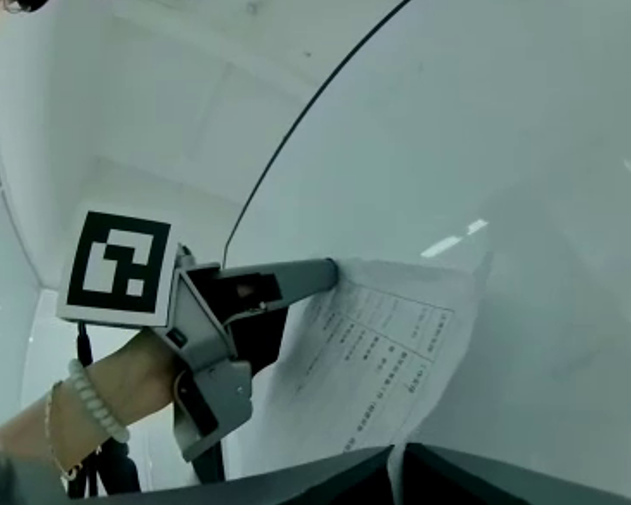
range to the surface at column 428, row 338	13.1 centimeters
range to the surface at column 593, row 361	5.4 centimeters
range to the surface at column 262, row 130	272.5 centimeters
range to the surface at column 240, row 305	18.8 centimeters
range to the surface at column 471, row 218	13.2 centimeters
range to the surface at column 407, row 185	19.4 centimeters
